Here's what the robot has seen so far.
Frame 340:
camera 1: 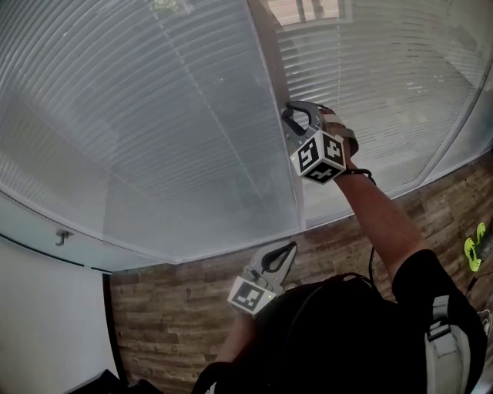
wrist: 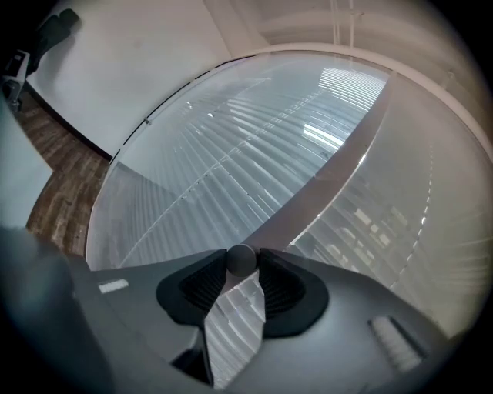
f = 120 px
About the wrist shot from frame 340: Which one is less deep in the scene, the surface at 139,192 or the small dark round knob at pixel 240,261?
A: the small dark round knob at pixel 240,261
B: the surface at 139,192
A: the small dark round knob at pixel 240,261

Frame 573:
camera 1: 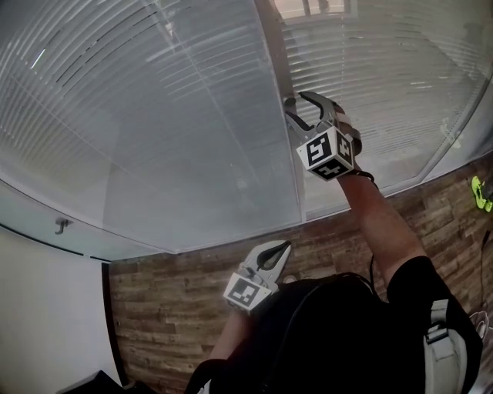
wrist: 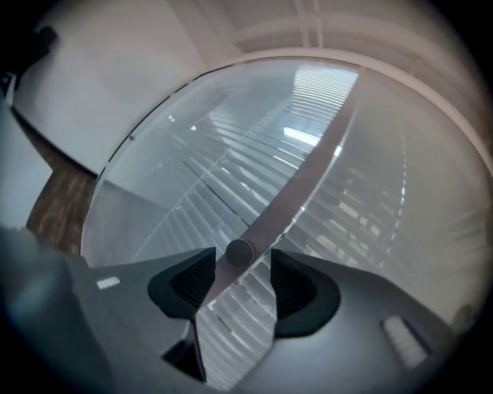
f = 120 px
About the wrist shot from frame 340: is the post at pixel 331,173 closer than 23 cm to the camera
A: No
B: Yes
B: Yes

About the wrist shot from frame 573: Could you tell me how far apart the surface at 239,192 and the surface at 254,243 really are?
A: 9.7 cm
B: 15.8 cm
A: 9.7 cm

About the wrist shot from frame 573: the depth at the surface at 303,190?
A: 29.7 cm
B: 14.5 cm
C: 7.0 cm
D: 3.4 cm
B: 14.5 cm

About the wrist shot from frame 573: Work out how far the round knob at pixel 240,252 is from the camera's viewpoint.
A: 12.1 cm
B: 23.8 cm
A: 12.1 cm

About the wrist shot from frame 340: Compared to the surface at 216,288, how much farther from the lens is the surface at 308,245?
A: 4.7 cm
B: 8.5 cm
A: 4.7 cm

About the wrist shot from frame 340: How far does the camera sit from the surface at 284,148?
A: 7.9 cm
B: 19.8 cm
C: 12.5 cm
B: 19.8 cm

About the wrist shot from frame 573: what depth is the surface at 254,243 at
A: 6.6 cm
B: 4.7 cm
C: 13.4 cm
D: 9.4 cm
C: 13.4 cm

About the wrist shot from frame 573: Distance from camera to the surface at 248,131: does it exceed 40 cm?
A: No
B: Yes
A: No

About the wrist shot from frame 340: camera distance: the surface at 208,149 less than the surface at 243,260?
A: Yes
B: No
B: No

